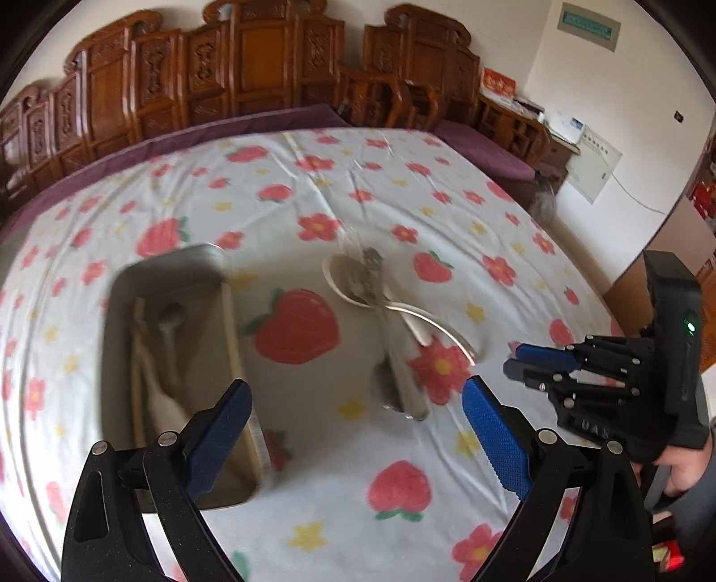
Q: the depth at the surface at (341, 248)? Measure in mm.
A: 308 millimetres.
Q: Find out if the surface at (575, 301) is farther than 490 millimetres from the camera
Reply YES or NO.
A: NO.
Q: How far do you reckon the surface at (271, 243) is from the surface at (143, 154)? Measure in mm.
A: 864 millimetres.
